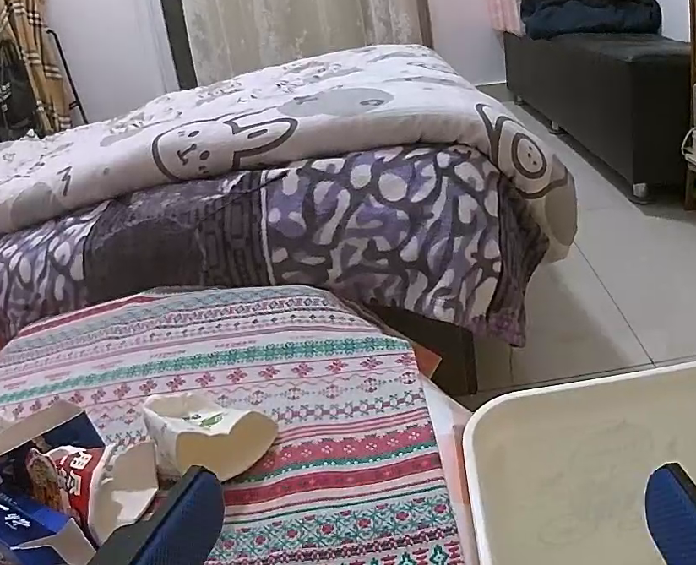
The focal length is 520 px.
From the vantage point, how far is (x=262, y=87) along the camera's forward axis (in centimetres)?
127.0

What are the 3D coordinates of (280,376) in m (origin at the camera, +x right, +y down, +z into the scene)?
(-0.056, 0.075, 0.417)

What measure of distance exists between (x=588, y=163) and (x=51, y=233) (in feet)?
4.644

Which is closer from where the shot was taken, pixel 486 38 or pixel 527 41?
pixel 527 41

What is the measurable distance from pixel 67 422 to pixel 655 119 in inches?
47.96

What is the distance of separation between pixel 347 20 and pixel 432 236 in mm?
2145

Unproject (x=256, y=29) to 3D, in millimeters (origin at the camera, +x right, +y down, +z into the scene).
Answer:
(-492, -1247, 2343)

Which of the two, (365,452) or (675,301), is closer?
(365,452)

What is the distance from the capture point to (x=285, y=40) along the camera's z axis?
2.361 meters

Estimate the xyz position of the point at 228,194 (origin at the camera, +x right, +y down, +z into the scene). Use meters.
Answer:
(-0.146, -0.106, 0.614)

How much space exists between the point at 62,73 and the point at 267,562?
2.943 m

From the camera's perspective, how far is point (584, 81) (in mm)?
1275

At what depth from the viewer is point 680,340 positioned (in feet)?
2.318

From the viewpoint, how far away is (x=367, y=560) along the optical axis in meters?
0.256

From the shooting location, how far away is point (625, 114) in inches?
41.26

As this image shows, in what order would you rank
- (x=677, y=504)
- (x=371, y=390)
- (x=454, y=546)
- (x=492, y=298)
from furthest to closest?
(x=492, y=298)
(x=371, y=390)
(x=454, y=546)
(x=677, y=504)

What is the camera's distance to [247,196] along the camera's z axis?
608mm

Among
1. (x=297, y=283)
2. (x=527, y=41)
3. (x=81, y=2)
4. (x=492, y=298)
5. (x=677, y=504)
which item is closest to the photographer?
(x=677, y=504)

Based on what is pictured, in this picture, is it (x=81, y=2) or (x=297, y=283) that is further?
(x=81, y=2)

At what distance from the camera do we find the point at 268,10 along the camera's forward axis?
229.6 centimetres

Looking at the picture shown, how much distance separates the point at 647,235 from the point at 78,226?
1094 millimetres

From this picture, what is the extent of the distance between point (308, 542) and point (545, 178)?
50.2cm

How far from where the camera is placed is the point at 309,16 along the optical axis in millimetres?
2301
